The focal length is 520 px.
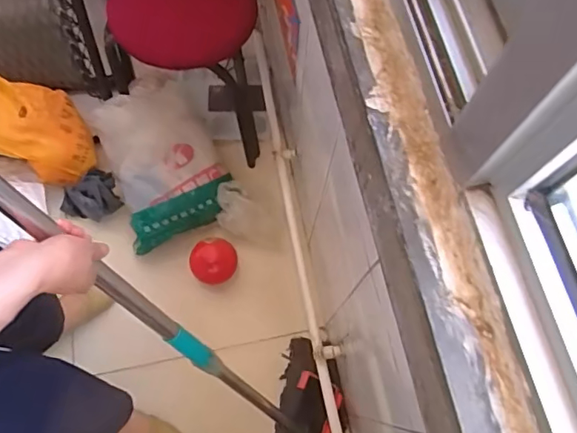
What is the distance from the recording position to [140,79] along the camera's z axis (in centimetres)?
139.0

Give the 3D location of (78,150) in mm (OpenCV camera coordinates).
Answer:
(-514, -163, 1262)

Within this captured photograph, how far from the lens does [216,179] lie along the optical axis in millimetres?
1238

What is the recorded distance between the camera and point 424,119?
0.290 metres

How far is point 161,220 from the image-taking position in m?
1.204

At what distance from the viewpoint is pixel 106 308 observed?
4.178 ft

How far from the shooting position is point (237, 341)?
1251mm

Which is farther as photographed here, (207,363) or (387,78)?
(207,363)

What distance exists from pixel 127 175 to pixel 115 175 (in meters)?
0.039

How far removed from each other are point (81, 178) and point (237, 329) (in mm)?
530

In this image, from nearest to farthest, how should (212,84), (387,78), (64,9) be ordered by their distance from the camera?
(387,78)
(64,9)
(212,84)

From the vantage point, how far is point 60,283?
47.6cm

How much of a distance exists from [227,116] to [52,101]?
430 mm

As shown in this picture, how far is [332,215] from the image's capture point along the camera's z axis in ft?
4.105

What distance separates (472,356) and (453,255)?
2.00 inches

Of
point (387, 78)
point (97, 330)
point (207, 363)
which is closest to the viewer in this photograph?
point (387, 78)

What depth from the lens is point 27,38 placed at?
3.758 ft

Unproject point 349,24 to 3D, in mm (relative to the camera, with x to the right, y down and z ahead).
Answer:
(39, -123, 321)

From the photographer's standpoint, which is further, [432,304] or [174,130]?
[174,130]

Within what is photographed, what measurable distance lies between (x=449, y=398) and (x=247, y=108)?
3.996 ft

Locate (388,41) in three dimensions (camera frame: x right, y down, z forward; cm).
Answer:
(6.2, -10.8, 31.3)

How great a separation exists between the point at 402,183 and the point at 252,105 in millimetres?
1157
